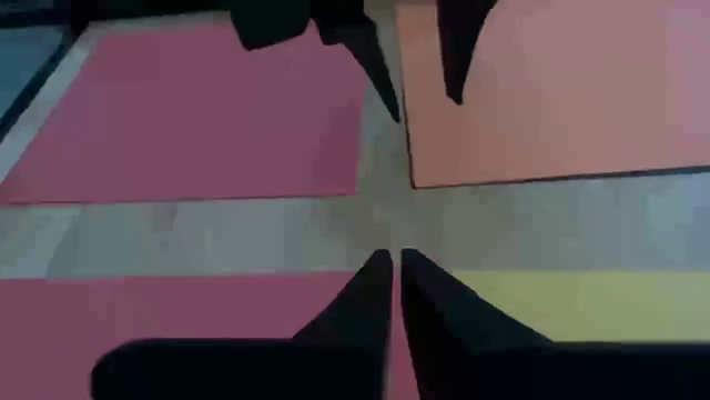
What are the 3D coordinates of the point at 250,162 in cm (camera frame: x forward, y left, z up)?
(28.8, 8.5, 3.1)

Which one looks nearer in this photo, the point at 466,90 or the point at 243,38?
the point at 243,38

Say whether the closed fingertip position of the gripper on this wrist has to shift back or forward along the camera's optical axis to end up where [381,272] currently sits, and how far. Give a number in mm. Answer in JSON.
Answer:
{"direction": "back", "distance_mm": 24}

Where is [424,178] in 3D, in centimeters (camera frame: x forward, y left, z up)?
(26.2, -4.9, 1.7)

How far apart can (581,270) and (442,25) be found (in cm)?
17.7

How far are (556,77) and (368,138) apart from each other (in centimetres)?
16.6

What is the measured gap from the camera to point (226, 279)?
0.239 m

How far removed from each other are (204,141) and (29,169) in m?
0.154

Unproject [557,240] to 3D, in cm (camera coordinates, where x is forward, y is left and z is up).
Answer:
(23.0, -12.9, -2.5)

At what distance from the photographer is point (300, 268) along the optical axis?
0.239m

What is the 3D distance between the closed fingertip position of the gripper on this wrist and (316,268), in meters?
0.137

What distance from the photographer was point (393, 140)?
286mm

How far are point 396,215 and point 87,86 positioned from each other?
1.123 ft

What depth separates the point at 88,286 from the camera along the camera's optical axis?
244mm

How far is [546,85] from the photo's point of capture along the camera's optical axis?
29.6 cm

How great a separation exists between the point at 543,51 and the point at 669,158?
134 millimetres

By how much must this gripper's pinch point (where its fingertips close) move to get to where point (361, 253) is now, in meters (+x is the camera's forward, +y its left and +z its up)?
(0.131, 0.008, -0.016)

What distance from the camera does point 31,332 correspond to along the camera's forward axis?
230 mm

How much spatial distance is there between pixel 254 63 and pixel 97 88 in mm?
160

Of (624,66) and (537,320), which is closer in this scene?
(537,320)

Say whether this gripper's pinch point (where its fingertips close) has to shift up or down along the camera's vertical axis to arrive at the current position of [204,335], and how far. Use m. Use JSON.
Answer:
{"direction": "down", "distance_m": 0.064}

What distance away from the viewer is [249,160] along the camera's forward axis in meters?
0.290

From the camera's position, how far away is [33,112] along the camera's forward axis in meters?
0.345

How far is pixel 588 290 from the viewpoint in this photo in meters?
0.211

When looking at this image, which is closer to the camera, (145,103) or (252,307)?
(252,307)
